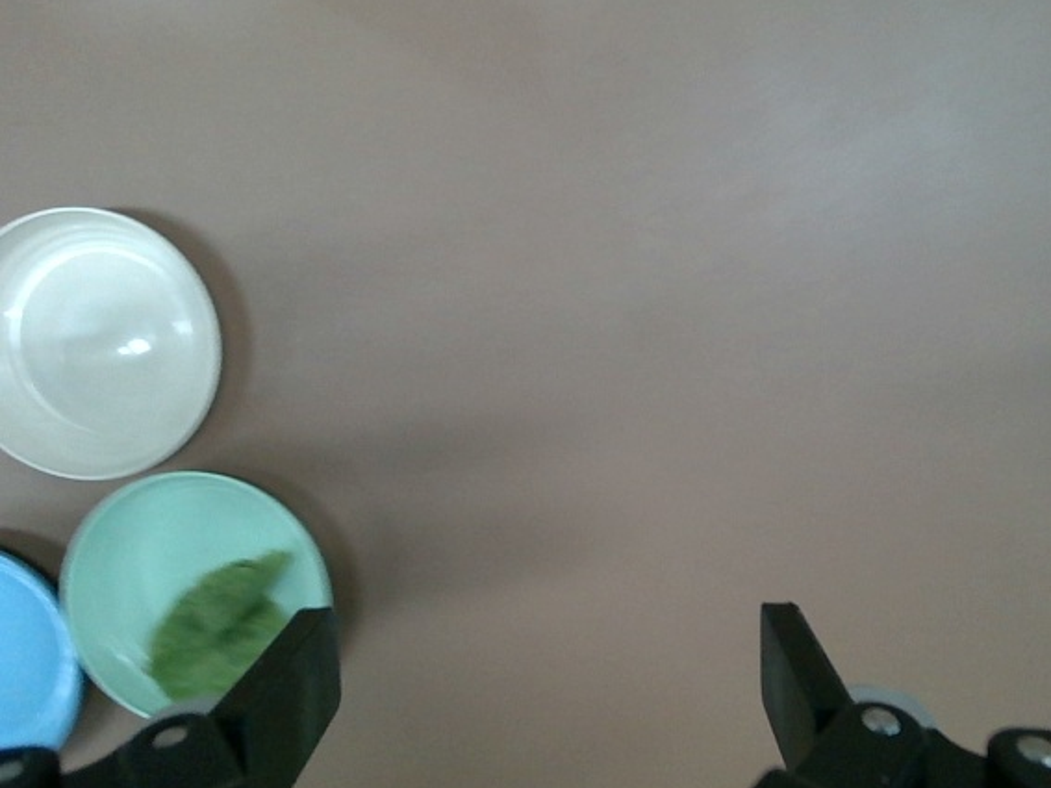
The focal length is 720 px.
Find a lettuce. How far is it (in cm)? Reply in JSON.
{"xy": [214, 623], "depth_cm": 51.6}
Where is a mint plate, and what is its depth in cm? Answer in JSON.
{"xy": [121, 546], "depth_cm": 52.4}
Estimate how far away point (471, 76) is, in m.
0.51
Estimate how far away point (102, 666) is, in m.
0.52
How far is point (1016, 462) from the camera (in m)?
0.53
